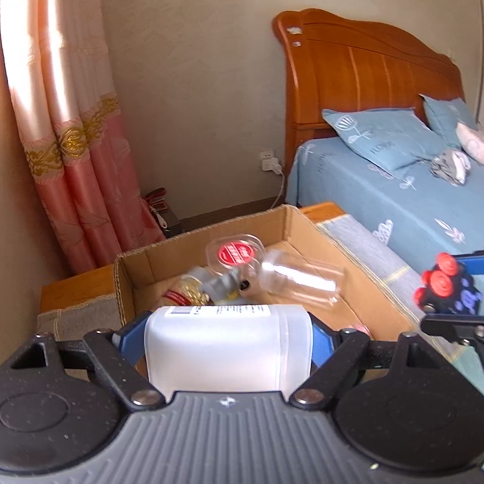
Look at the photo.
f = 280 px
Planning a pinch grasp on the red label at x=235, y=252: how wide is it? (Unit: cm)
4.5 cm
What depth would a depth sensor at the camera report for the white plastic container at x=198, y=348? (Unit: cm)
11.4 cm
Where along the depth axis is the box, counting from the camera? (Unit: cm)
34.7 cm
how far away is the box at x=146, y=271 from the white plastic container at x=198, y=348
(Unit: cm)
25.0 cm
